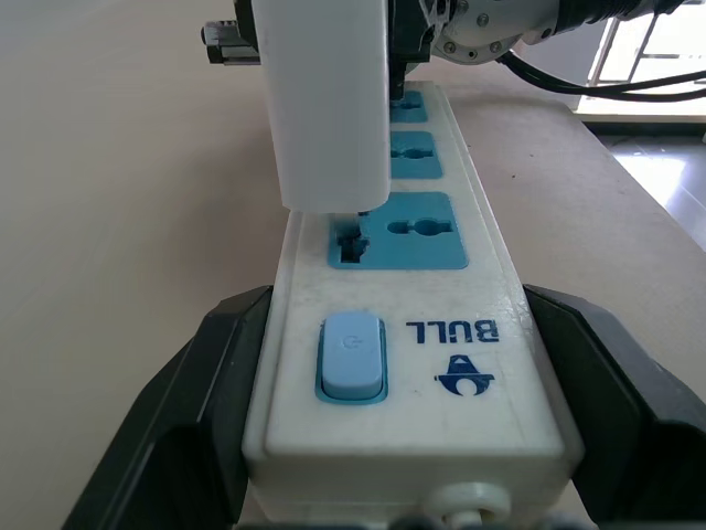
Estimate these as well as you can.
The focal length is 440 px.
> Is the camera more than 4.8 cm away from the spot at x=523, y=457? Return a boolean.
True
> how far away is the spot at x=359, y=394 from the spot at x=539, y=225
Roughly 12.8 cm.
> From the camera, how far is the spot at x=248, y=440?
Looks like 7.0 cm.
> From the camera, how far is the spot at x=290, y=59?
About 7.2 cm.
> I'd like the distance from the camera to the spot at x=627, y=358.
Its depth is about 6.5 cm.
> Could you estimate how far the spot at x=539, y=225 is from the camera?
Estimated at 17.1 cm.
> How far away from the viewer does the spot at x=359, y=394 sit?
Approximately 7.4 cm.
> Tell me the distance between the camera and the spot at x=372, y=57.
Depth: 7.4 cm.
